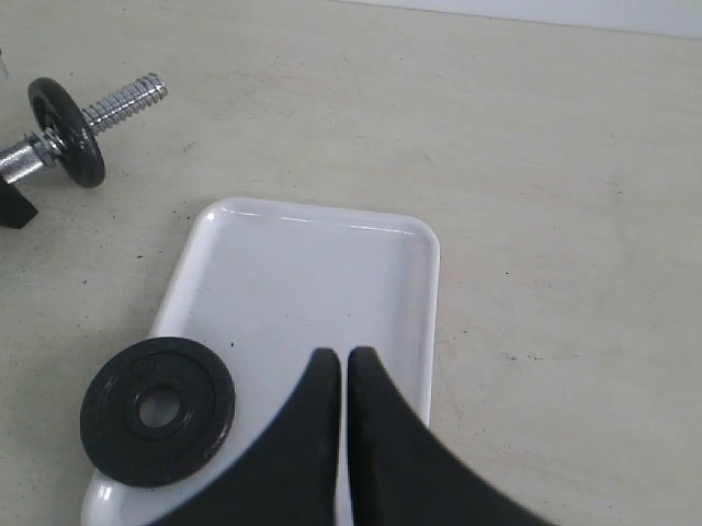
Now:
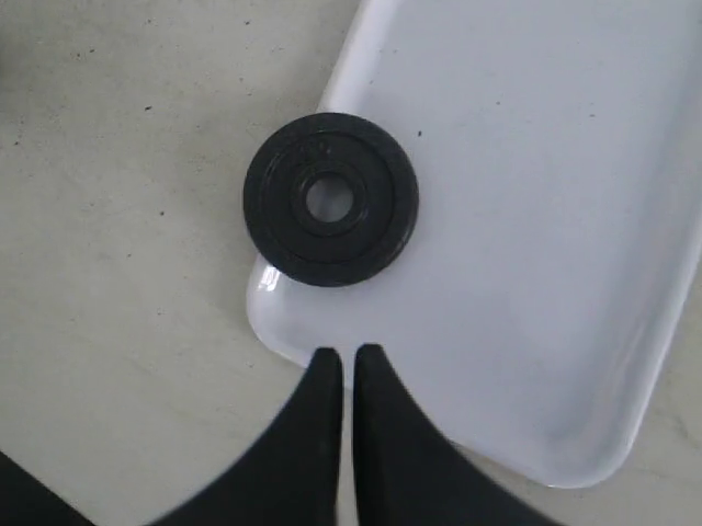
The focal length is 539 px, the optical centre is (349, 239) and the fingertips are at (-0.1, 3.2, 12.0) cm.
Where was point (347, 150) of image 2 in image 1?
[173, 364]
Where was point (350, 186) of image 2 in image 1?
[177, 393]
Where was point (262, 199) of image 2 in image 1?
[98, 417]
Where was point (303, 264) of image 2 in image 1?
[137, 469]
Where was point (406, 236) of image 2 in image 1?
[227, 424]
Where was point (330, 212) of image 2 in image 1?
[161, 417]
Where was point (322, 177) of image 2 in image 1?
[152, 389]
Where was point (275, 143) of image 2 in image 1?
[110, 368]
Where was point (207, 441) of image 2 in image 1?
out of view
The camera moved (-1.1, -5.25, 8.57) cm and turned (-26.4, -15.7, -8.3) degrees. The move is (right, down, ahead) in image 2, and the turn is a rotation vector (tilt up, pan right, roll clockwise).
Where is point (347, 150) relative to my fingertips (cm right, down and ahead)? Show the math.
In image 1: (173, 364)
Lens distortion: small
Corrected for the turn = (173, 364) rotated by (26.4, 15.7, 8.3) degrees = (330, 95)
Disparity in y = 95 - 150 = -55 px
Pixels from centre = 95 - 239 = -144 px
Depth = (focal length · move down - pixels from centre · move ahead) / disparity = (539 · (-5.25) - (-144) · 8.57) / (-55) = (-2829.75 - (-1234.08)) / (-55) = -1595.67 / (-55) = 29.0 cm
Right of the camera = (x - centre x) · depth / focal length = (347 - 349) · 29.0 / 539 = -0.1 cm
Down from the camera = (y - centre y) · depth / focal length = (150 - 239) · 29.0 / 539 = -4.8 cm
Offset = (right, down, depth) - fingertips = (-0.1, -4.8, 29.0) - (-0.1, 3.2, 12.0) = (0.0, -8.0, 17.0) cm
If I closed now, would that point be between the fingertips? no
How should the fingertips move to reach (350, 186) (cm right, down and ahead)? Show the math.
In image 1: (177, 393)
Lens distortion: small
Corrected for the turn = (177, 393) rotated by (26.4, 15.7, 8.3) degrees = (332, 123)
Disparity in y = 123 - 186 = -63 px
Pixels from centre = 123 - 239 = -116 px
Depth = (focal length · move down - pixels from centre · move ahead) / disparity = (539 · (-5.25) - (-116) · 8.57) / (-63) = (-2829.75 - (-994.12)) / (-63) = -1835.63 / (-63) = 29.1 cm
Right of the camera = (x - centre x) · depth / focal length = (350 - 349) · 29.1 / 539 = 0.1 cm
Down from the camera = (y - centre y) · depth / focal length = (186 - 239) · 29.1 / 539 = -2.9 cm
Offset = (right, down, depth) - fingertips = (0.1, -2.9, 29.1) - (-0.1, 3.2, 12.0) = (0.2, -6.1, 17.1) cm
If I closed now, would that point be between the fingertips? no
